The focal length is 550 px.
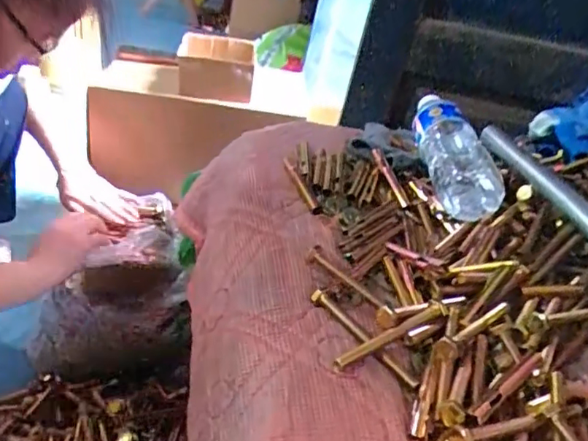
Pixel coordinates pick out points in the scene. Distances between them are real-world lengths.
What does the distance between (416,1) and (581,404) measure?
21.94 inches

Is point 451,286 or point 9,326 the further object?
point 9,326

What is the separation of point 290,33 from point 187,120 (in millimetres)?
789

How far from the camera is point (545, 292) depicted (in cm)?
48.4

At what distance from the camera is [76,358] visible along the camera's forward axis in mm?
840

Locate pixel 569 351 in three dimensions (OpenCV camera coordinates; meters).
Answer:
(0.231, 0.110, 0.459)

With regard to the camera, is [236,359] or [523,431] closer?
[523,431]

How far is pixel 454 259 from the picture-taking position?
51.0 centimetres

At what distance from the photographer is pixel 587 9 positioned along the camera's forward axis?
77.2cm

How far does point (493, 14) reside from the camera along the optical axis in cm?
78.3

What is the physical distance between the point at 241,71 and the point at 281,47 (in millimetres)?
877

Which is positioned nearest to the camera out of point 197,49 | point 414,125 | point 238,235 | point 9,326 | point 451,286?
point 451,286

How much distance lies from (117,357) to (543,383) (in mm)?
641

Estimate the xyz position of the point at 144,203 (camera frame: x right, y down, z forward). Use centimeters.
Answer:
(-25.1, -2.9, 92.1)

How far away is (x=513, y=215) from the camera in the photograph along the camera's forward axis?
554 mm

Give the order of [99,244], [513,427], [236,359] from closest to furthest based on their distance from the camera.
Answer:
[513,427] → [236,359] → [99,244]

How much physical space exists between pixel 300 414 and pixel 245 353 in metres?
0.072

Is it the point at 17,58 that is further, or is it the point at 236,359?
the point at 17,58

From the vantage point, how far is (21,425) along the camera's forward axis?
0.764 metres

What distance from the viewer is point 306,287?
444mm

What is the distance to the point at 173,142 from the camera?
1.068 meters

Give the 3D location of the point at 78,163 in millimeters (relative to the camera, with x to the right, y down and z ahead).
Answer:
(-385, -102, 975)

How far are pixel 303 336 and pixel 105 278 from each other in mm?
464
